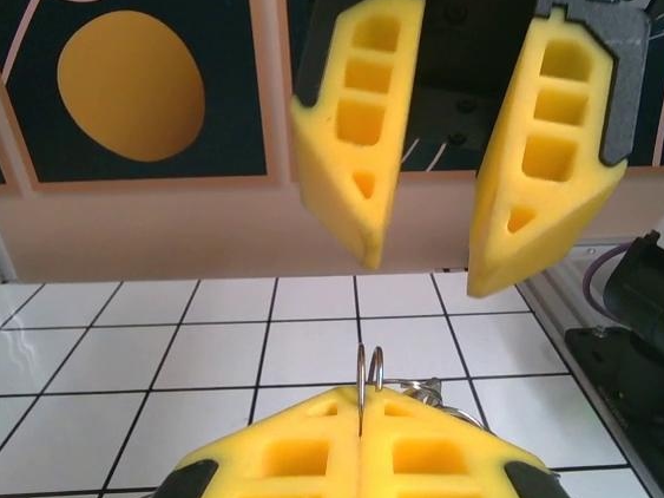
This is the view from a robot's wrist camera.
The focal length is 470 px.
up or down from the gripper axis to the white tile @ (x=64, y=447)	down
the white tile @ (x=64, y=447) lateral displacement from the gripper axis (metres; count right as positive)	-0.239
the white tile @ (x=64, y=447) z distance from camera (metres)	0.376
